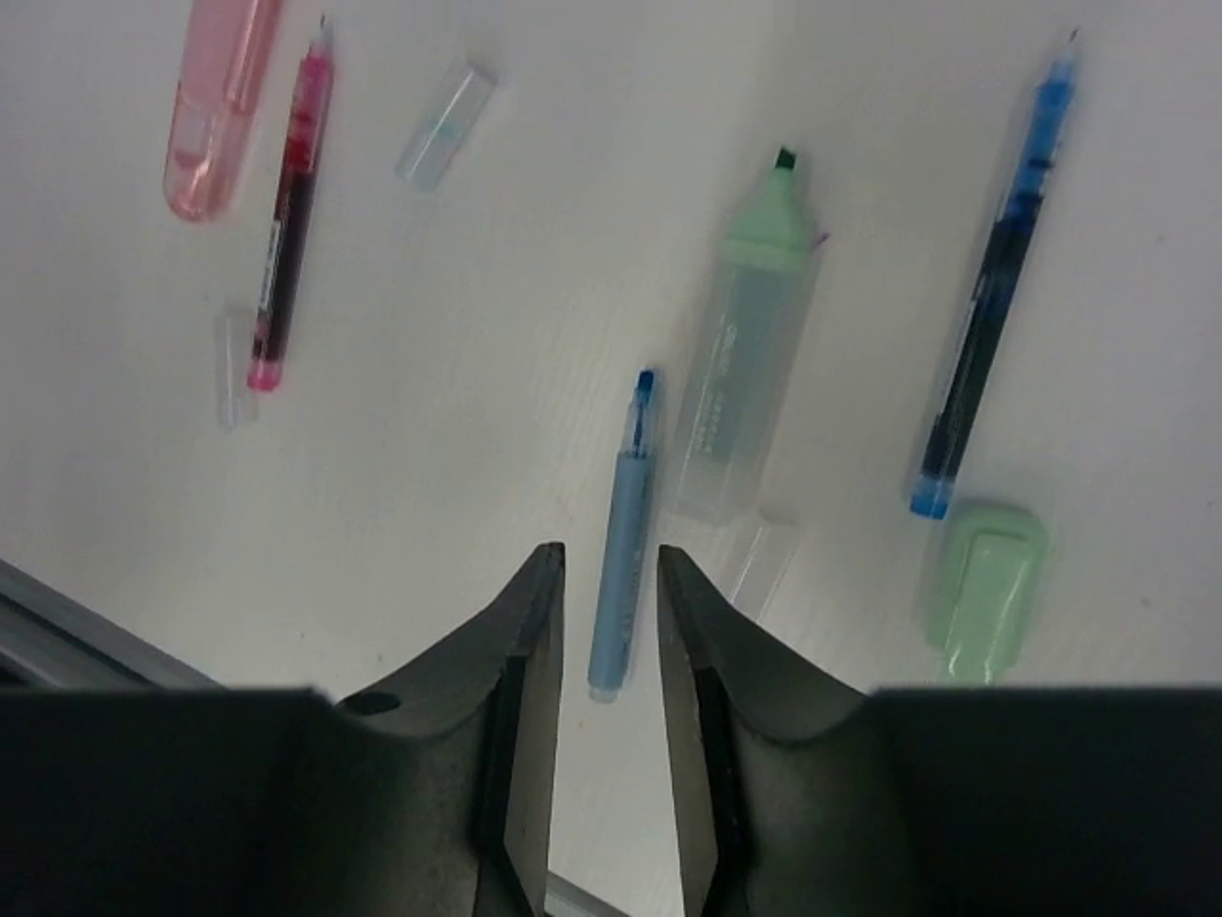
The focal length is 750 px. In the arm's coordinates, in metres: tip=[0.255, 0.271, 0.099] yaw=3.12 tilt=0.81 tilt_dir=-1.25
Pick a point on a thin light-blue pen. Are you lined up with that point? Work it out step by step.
Thin light-blue pen: at (634, 463)
Where the gripper would land if it went straight down: (695, 506)
Offset right in the picture ≈ -0.020 m
Offset up in the picture ≈ 0.012 m
Picture right, in the arm's axes = (cos(yaw), sin(yaw)) = (cos(3.12), sin(3.12)) = (-1.000, 0.022)
Picture up, in the arm's axes = (-sin(yaw), cos(yaw)) = (-0.022, -1.000)
Move = offset right × picture right + offset up × picture up = -0.020 × (-1.000, 0.022) + 0.012 × (-0.022, -1.000) = (0.020, -0.012) m
Goal = tip + move = (0.255, 0.271) + (0.020, -0.012) = (0.275, 0.259) m
Distance to move = √(0.020² + (-0.012)²) = 0.023 m
Lined up (within 0.02 m)? 0.023 ≥ 0.02, so no
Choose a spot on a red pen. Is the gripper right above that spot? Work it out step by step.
Red pen: at (312, 94)
Where the gripper would land if it went straight down: (695, 506)
Offset right in the picture ≈ -0.126 m
Offset up in the picture ≈ 0.128 m
Picture right, in the arm's axes = (cos(yaw), sin(yaw)) = (cos(3.12), sin(3.12)) = (-1.000, 0.022)
Picture up, in the arm's axes = (-sin(yaw), cos(yaw)) = (-0.022, -1.000)
Move = offset right × picture right + offset up × picture up = -0.126 × (-1.000, 0.022) + 0.128 × (-0.022, -1.000) = (0.123, -0.131) m
Goal = tip + move = (0.255, 0.271) + (0.123, -0.131) = (0.378, 0.140) m
Distance to move = √(0.123² + (-0.131)²) = 0.180 m
Lined up (within 0.02 m)? 0.180 ≥ 0.02, so no
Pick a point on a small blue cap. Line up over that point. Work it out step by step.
Small blue cap: at (930, 495)
Where the gripper would land if it went straight down: (695, 506)
Offset right in the picture ≈ 0.063 m
Offset up in the picture ≈ 0.004 m
Picture right, in the arm's axes = (cos(yaw), sin(yaw)) = (cos(3.12), sin(3.12)) = (-1.000, 0.022)
Picture up, in the arm's axes = (-sin(yaw), cos(yaw)) = (-0.022, -1.000)
Move = offset right × picture right + offset up × picture up = 0.063 × (-1.000, 0.022) + 0.004 × (-0.022, -1.000) = (-0.063, -0.003) m
Goal = tip + move = (0.255, 0.271) + (-0.063, -0.003) = (0.192, 0.268) m
Distance to move = √((-0.063)² + (-0.003)²) = 0.063 m
Already lined up (within 0.02 m)? 0.063 ≥ 0.02, so no
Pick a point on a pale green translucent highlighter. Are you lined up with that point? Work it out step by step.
Pale green translucent highlighter: at (995, 553)
Where the gripper would land if it went straight down: (695, 506)
Offset right in the picture ≈ 0.078 m
Offset up in the picture ≈ -0.008 m
Picture right, in the arm's axes = (cos(yaw), sin(yaw)) = (cos(3.12), sin(3.12)) = (-1.000, 0.022)
Picture up, in the arm's axes = (-sin(yaw), cos(yaw)) = (-0.022, -1.000)
Move = offset right × picture right + offset up × picture up = 0.078 × (-1.000, 0.022) + (-0.008) × (-0.022, -1.000) = (-0.078, 0.010) m
Goal = tip + move = (0.255, 0.271) + (-0.078, 0.010) = (0.177, 0.281) m
Distance to move = √((-0.078)² + 0.010²) = 0.079 m
Lined up (within 0.02 m)? 0.079 ≥ 0.02, so no
